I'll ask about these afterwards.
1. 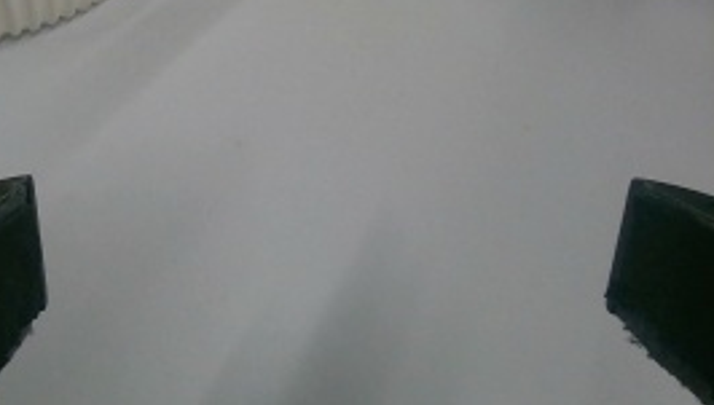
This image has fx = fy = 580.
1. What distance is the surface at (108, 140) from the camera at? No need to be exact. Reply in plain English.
Seen from the camera, the surface at (108, 140) lies at a depth of 0.19 m.
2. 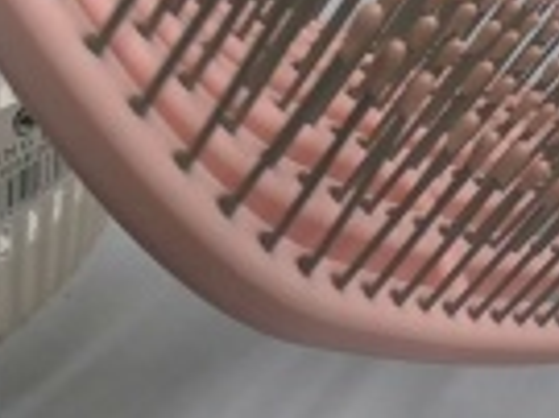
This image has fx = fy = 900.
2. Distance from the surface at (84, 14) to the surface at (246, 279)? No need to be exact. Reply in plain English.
Straight-line distance, the surface at (246, 279) to the surface at (84, 14): 0.03 m.
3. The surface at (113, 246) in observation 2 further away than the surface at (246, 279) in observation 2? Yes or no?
Yes.
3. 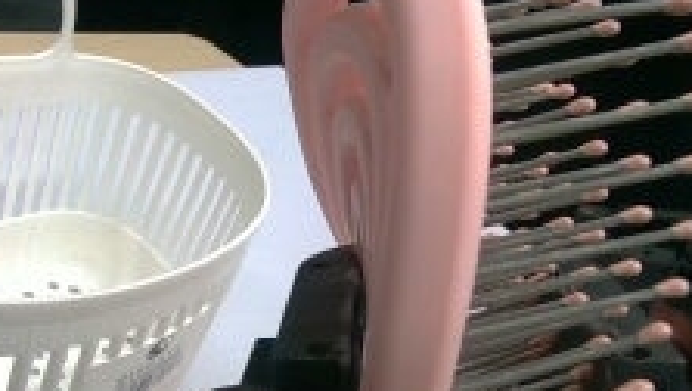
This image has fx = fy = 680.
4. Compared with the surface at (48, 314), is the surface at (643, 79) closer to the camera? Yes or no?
No.
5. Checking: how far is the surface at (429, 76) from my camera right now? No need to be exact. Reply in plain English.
The scene depth at the surface at (429, 76) is 0.06 m.
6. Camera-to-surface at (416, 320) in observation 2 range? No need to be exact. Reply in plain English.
From where the picture was taken, the surface at (416, 320) in observation 2 is about 0.10 m away.
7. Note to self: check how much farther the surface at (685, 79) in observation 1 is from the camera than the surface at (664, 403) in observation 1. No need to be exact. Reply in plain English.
From the viewpoint, the surface at (685, 79) in observation 1 is farther than the surface at (664, 403) in observation 1 by approximately 0.11 m.
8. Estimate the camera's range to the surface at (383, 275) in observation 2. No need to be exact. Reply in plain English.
As far as I can tell, the surface at (383, 275) in observation 2 is 0.10 m from the camera.
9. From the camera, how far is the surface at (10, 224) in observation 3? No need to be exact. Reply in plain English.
From where the picture was taken, the surface at (10, 224) in observation 3 is about 0.28 m away.
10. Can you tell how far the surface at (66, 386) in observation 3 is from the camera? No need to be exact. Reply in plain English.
As far as I can tell, the surface at (66, 386) in observation 3 is 0.18 m from the camera.
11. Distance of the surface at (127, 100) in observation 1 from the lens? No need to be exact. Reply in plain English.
Along the camera's viewing axis, the surface at (127, 100) in observation 1 is 0.20 m out.
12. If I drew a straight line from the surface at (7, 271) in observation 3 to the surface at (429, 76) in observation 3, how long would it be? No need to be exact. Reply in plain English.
The distance of the surface at (7, 271) in observation 3 from the surface at (429, 76) in observation 3 is about 0.27 m.
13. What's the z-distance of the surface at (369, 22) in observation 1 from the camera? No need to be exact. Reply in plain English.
The camera sees the surface at (369, 22) in observation 1 at a depth of 0.26 m.
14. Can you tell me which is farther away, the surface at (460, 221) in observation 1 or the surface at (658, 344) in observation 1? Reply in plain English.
As for the surface at (460, 221) in observation 1 and the surface at (658, 344) in observation 1, the farther away is the surface at (460, 221) in observation 1.
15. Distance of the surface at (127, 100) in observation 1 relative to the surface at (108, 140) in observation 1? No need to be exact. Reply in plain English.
The Euclidean distance from the surface at (108, 140) in observation 1 to the surface at (127, 100) in observation 1 measures 0.02 m.
